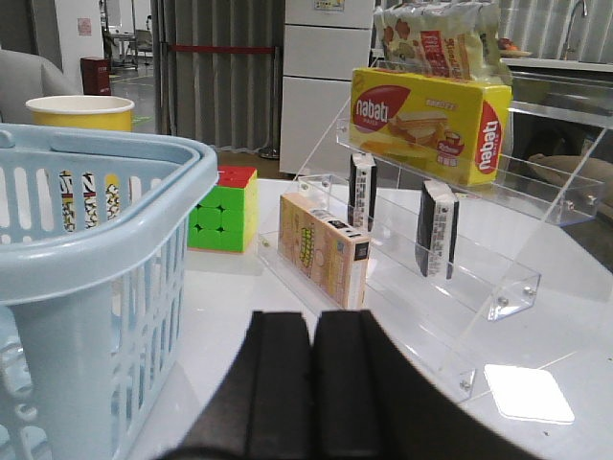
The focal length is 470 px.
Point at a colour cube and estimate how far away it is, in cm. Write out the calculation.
Location: (224, 219)
Edges: (221, 250), (226, 165)
Size in the image = sqrt((226 - 221)^2 + (250 - 165)^2) = 85 px
Actual size ≈ 11.6 cm
Depth = focal length * actual size / size in the image = 470 * 11.6 / 85 = 64.1 cm
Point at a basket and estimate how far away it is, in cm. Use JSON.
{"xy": [92, 296], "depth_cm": 21.0}
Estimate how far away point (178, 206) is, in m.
0.265
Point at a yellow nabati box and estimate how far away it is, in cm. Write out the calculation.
Location: (437, 125)
Edges: (421, 168), (433, 77)
Size in the image = sqrt((433 - 421)^2 + (168 - 77)^2) = 92 px
Actual size ≈ 9.0 cm
Depth = focal length * actual size / size in the image = 470 * 9.0 / 92 = 46.0 cm
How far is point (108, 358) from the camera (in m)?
0.241
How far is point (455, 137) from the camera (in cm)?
44.2
